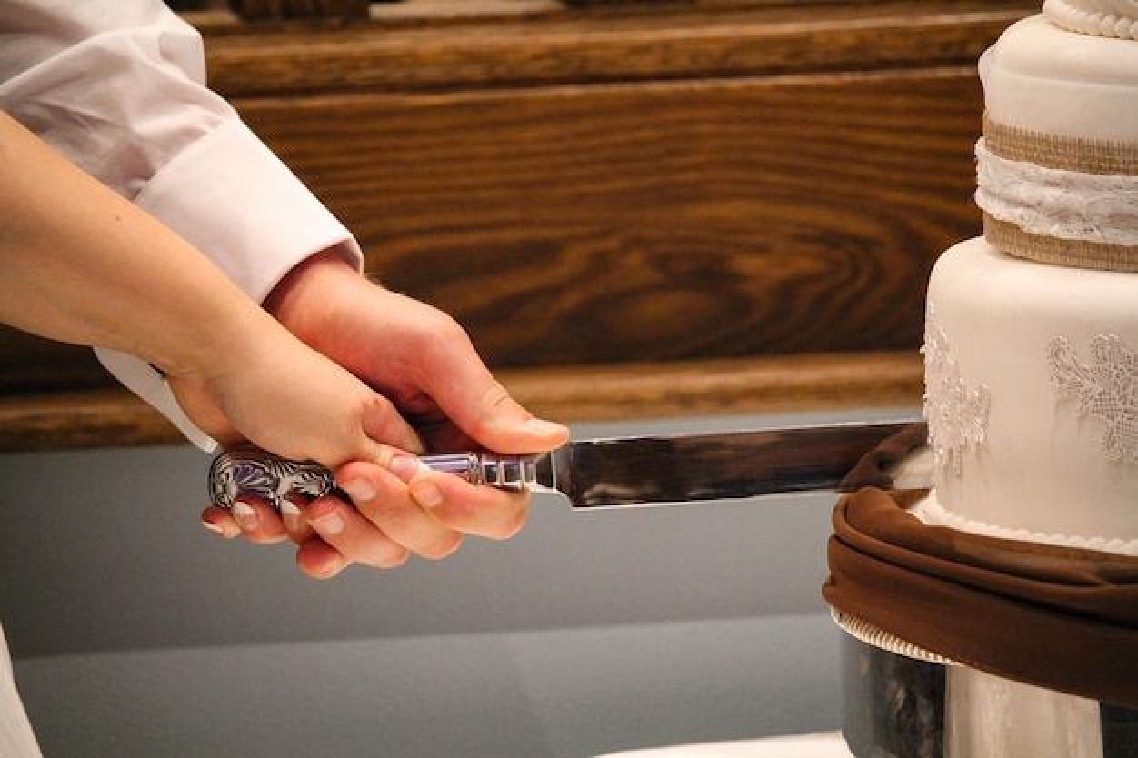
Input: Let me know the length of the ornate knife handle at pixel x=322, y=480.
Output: 12.7 cm
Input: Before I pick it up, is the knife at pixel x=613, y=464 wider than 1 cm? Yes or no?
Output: yes
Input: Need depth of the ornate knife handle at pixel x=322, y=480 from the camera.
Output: 95.5 cm
